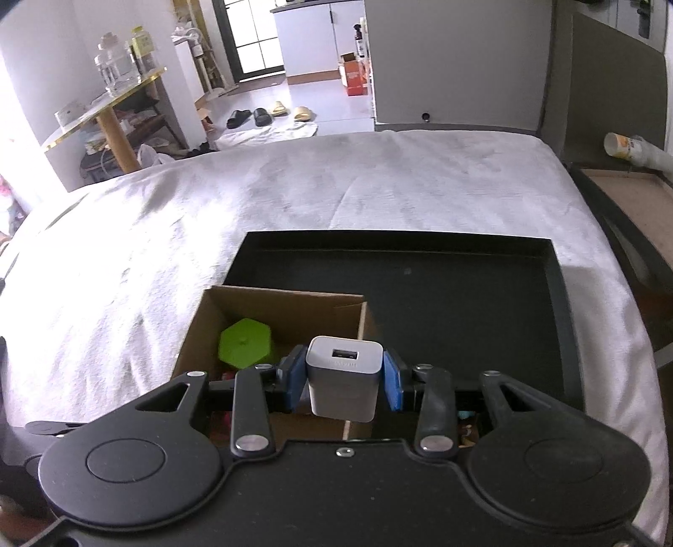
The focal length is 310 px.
Q1. Please tell me the depth of the surface at (466, 73) as seen from the camera. Report lengths in inches. Leave out the unit.
A1. 47.3

Q2. If I'm looking through this camera, how far away is the surface at (112, 384) (inches)? Leave out the unit.
A2. 12.9

Q3. Would you say the surface at (464, 254) is behind the surface at (186, 133), depth-wise, from the camera's view?
A3. No.

Q4. Give me the depth of the surface at (372, 43). Report lengths in inches. Leave out the unit.
A4. 45.5

Q5. Verify: the surface at (455, 248) has smaller depth from the camera than the surface at (218, 327).
A5. No.

Q6. how far away is the surface at (218, 327) from the surface at (372, 43)
Report lengths in inches. Leave out the unit.
A6. 56.9

